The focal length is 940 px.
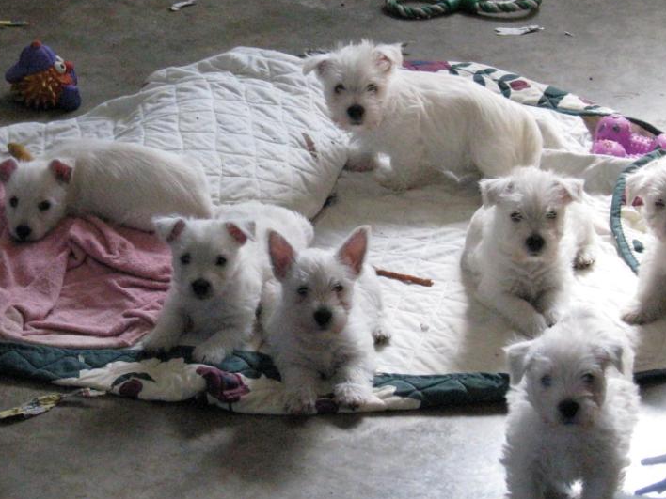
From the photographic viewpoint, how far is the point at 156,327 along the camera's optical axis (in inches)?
172

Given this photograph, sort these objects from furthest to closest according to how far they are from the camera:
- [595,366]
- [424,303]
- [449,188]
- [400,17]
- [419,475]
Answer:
[400,17] → [449,188] → [424,303] → [419,475] → [595,366]

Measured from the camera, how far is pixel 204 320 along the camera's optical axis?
443cm

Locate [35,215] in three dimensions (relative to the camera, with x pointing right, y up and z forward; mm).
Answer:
(-1582, 180, 5023)

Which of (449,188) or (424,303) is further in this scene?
(449,188)

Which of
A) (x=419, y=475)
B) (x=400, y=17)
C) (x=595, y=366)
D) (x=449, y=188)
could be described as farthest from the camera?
(x=400, y=17)

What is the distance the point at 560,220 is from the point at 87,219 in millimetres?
2528

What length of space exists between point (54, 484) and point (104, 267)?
1.50m

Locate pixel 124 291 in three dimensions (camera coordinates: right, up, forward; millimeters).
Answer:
(-1043, -212, 4720)

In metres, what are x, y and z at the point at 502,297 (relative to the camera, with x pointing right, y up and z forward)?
(0.83, -0.23, 4.58)

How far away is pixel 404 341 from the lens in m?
4.48

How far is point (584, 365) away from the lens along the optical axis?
3020mm

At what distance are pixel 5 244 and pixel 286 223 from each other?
4.91 ft

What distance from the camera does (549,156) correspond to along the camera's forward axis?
5.82 metres

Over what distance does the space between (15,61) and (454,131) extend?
3.81m

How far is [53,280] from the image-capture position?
15.7ft

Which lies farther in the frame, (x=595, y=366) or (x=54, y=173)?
(x=54, y=173)

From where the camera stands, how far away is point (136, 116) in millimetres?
6010

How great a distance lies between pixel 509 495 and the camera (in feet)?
10.9

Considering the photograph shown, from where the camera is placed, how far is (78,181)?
16.9 ft

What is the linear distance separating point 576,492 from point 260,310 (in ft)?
5.79

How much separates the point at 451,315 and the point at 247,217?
1132 mm

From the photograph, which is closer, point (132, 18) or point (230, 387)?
point (230, 387)
